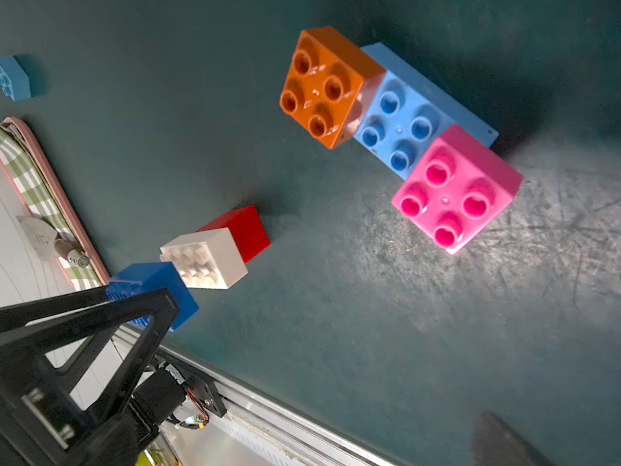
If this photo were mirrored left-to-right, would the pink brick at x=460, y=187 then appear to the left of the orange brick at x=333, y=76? yes
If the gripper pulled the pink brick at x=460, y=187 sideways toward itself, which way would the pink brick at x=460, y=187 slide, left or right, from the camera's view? left
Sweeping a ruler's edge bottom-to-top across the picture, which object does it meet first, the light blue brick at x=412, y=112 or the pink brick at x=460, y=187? the pink brick
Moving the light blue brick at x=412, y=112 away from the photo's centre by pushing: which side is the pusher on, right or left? left
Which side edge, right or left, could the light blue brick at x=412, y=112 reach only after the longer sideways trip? left
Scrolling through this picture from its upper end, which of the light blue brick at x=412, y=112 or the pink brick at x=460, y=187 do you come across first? the light blue brick
